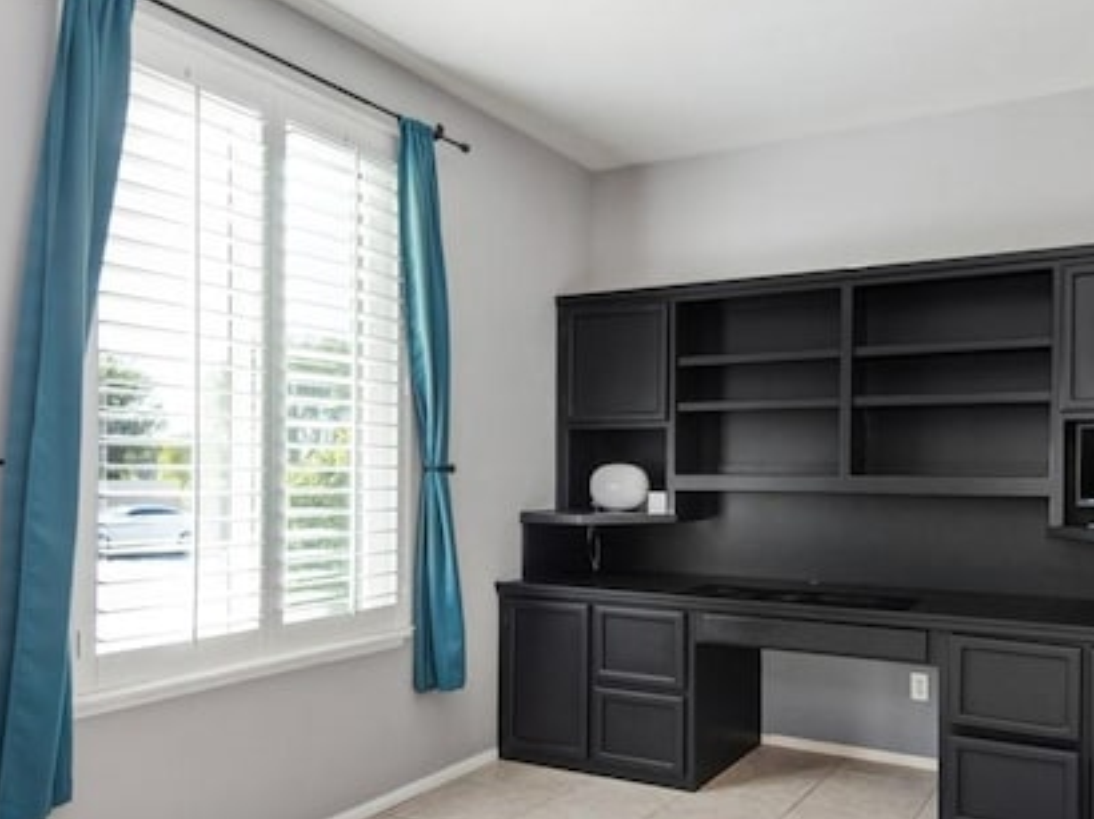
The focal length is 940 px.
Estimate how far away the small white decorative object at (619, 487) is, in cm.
428.9
